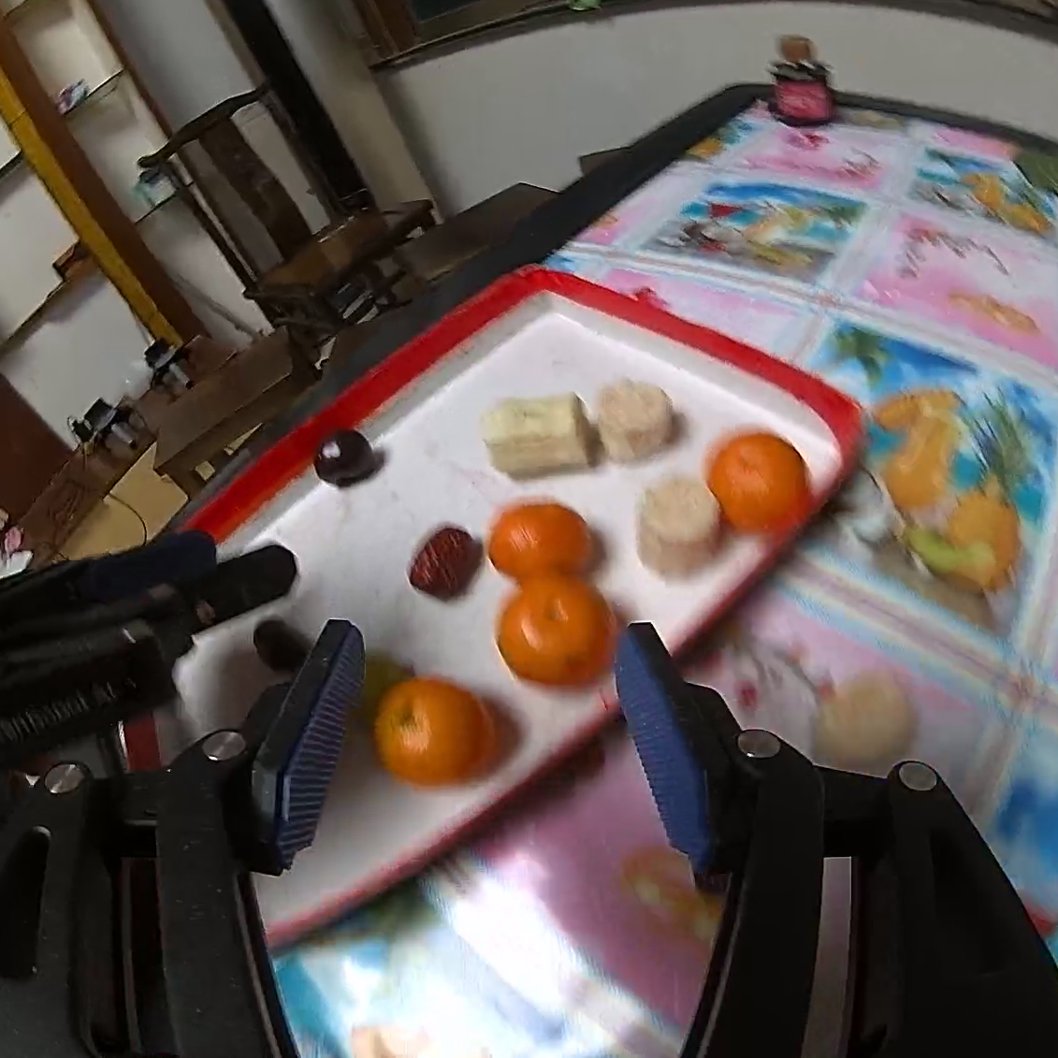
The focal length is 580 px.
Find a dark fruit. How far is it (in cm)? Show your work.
Location: (447, 561)
Endpoints: (426, 593), (465, 532)
Size in the image = √((465 − 426)² + (593 − 532)²) = 72 px
Real size ≈ 2.7 cm
Distance from the camera = focal length × real size ÷ size in the image = 580 × 2.7 ÷ 72 = 21.8 cm
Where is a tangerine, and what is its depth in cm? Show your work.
Location: (556, 629)
Endpoints: (547, 684), (566, 575)
Size in the image = √((566 − 547)² + (684 − 575)²) = 111 px
Real size ≈ 3.3 cm
Distance from the camera = focal length × real size ÷ size in the image = 580 × 3.3 ÷ 111 = 17.2 cm
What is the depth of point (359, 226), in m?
1.461
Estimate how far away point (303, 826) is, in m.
0.072
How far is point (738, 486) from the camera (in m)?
0.173
